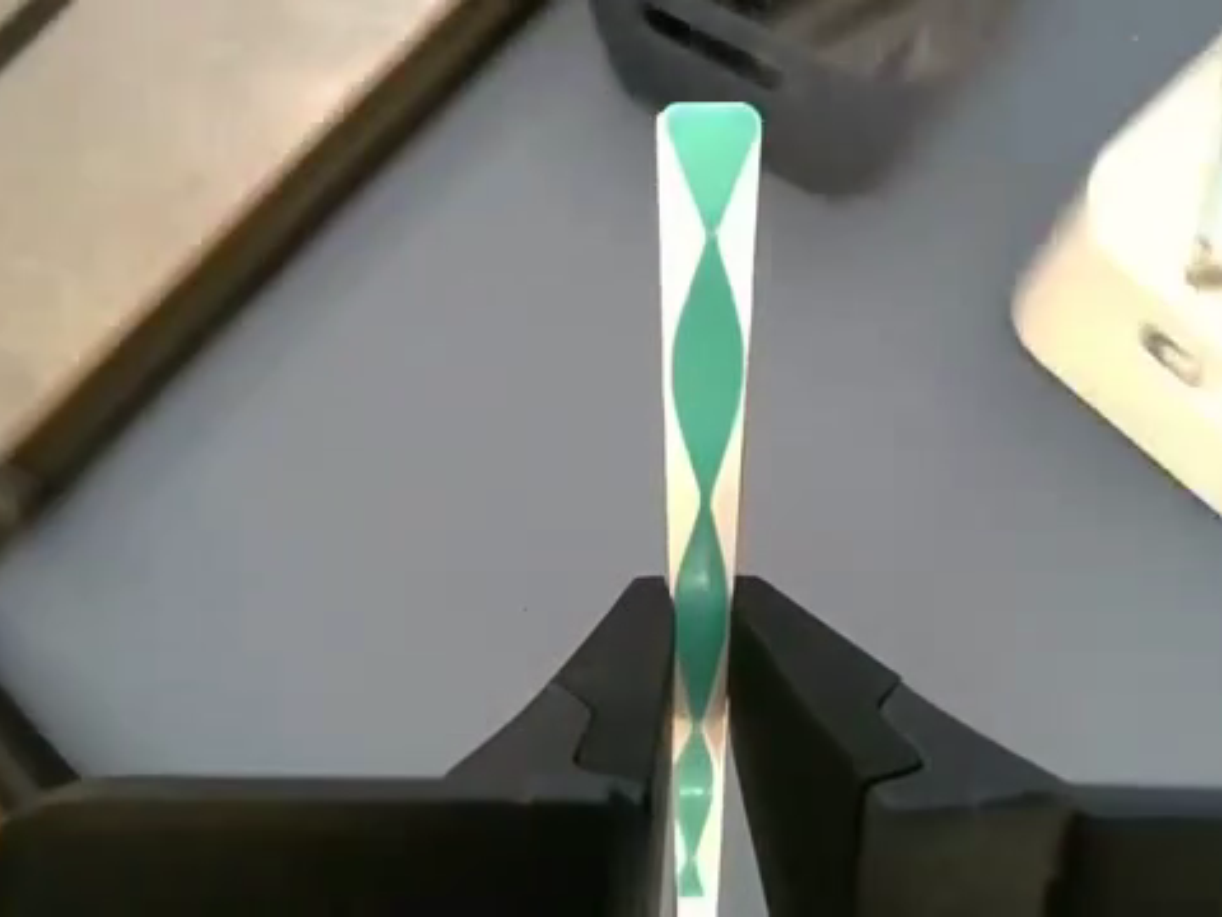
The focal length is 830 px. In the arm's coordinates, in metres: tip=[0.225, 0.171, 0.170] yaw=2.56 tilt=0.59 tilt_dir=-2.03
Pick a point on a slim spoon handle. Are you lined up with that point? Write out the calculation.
Slim spoon handle: at (709, 383)
Going straight down, the gripper lands at: (691, 643)
Offset right in the image ≈ 0.002 m
Offset up in the image ≈ 0.021 m
Image right, in the arm's axes = (cos(yaw), sin(yaw)) = (cos(2.56), sin(2.56)) = (-0.836, 0.549)
Image up, in the arm's axes = (-sin(yaw), cos(yaw)) = (-0.549, -0.836)
Move = offset right × image right + offset up × image up = 0.002 × (-0.836, 0.549) + 0.021 × (-0.549, -0.836) = (-0.013, -0.016) m
Goal = tip + move = (0.225, 0.171) + (-0.013, -0.016) = (0.212, 0.155) m
Length of the move = √((-0.013)² + (-0.016)²) = 0.021 m
Lined up (within 0.02 m)? 0.021 ≥ 0.02, so no
